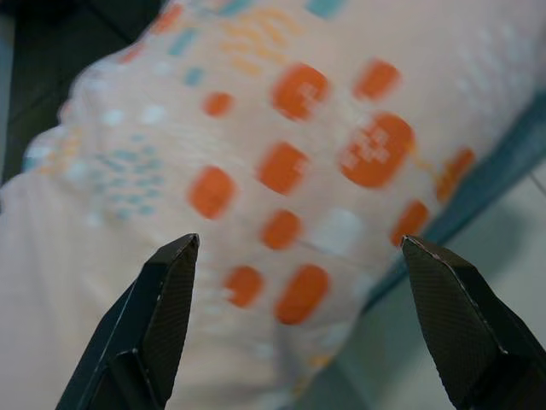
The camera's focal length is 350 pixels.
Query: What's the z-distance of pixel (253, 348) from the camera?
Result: That's 179 millimetres.
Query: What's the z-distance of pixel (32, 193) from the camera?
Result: That's 256 millimetres.
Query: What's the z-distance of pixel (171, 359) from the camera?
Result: That's 81 millimetres.
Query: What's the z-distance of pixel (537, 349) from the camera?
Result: That's 65 millimetres.
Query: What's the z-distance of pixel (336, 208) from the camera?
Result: That's 187 millimetres.
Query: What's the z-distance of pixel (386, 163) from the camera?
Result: That's 188 millimetres.
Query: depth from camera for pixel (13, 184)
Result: Looks like 291 millimetres.
